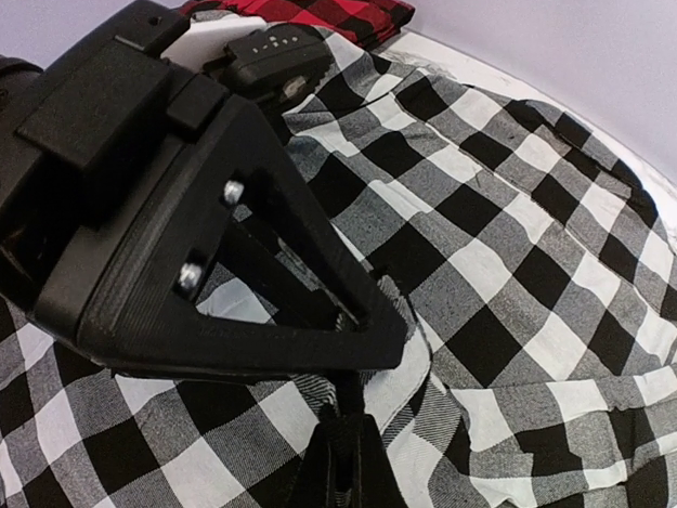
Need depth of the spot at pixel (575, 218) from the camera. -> about 279 millimetres
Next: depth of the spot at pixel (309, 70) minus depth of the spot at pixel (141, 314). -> about 81 millimetres
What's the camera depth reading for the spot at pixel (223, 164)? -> about 72 millimetres
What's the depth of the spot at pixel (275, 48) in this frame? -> about 120 millimetres
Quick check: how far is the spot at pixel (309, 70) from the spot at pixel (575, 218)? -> about 263 millimetres
